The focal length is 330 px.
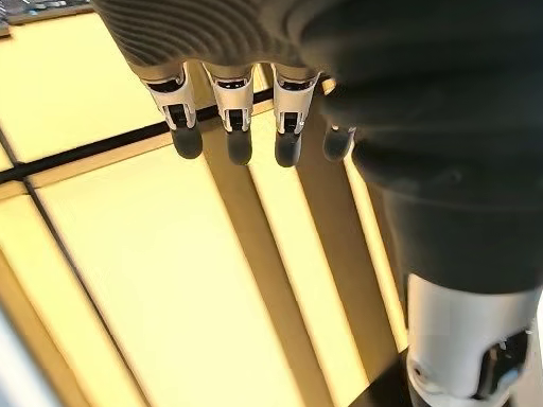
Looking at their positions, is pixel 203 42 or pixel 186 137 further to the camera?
pixel 186 137

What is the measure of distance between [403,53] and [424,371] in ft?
0.233

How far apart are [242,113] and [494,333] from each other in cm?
13.6

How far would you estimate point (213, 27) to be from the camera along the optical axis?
0.262 feet

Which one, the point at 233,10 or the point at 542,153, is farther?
the point at 233,10

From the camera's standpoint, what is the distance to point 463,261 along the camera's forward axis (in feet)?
0.210

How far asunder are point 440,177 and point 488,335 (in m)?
0.037

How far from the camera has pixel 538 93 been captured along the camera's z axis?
0.051m

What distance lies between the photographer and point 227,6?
2.90 inches

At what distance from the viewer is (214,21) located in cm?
7.8

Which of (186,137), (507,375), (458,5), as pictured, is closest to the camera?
(458,5)

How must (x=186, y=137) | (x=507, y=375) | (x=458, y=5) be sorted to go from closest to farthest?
(x=458, y=5), (x=507, y=375), (x=186, y=137)

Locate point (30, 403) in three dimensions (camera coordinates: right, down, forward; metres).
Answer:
(-0.259, 0.215, 0.326)

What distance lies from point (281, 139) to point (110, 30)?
0.118m

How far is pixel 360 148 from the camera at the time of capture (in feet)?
0.228

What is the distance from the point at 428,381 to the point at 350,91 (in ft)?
0.230

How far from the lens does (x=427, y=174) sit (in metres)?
0.060

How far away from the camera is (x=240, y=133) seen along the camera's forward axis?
0.183 metres

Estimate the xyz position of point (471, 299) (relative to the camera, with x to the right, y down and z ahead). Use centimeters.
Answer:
(3.9, 1.9, 6.6)

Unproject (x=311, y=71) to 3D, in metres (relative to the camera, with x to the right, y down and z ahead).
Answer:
(0.015, -0.052, 0.139)

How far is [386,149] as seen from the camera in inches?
2.53

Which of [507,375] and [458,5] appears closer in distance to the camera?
[458,5]
